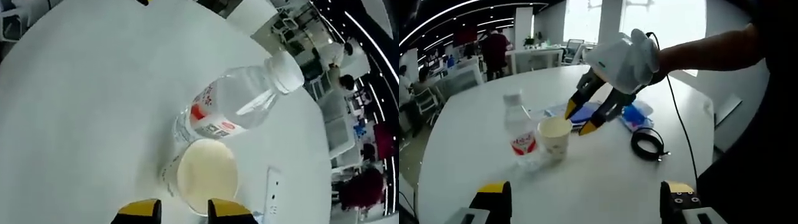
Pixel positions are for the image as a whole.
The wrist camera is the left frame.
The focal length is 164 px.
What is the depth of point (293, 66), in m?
0.095
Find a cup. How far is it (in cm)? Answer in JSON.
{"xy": [206, 175], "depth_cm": 15.4}
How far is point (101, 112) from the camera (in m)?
0.202
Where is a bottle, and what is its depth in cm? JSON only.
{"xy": [240, 106], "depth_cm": 13.3}
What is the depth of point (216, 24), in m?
0.414
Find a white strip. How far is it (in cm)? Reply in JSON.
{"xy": [270, 202], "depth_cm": 28.7}
